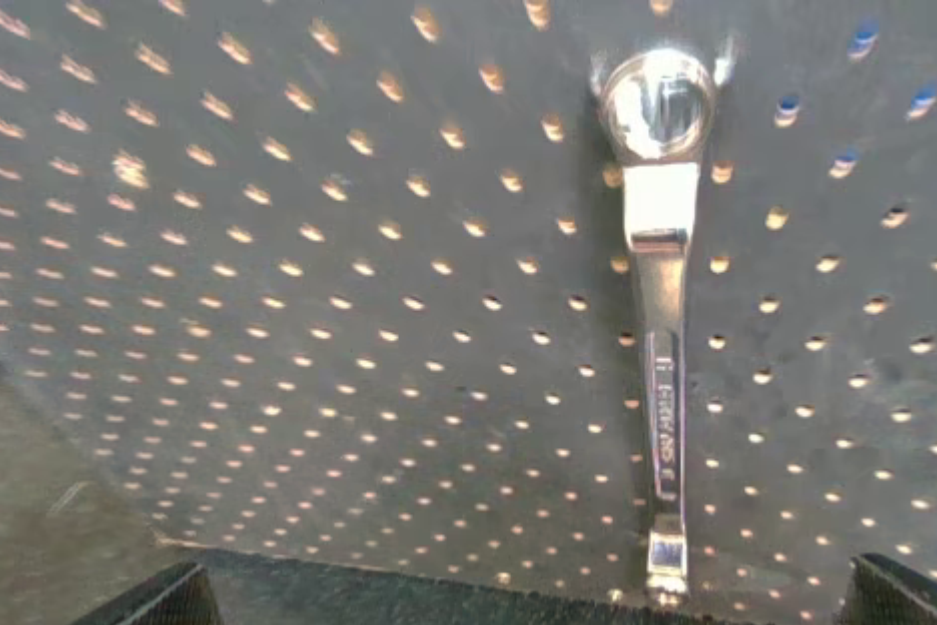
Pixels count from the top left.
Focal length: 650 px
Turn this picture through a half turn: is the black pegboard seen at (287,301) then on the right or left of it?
right
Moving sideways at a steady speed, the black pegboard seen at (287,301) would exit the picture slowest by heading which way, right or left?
right
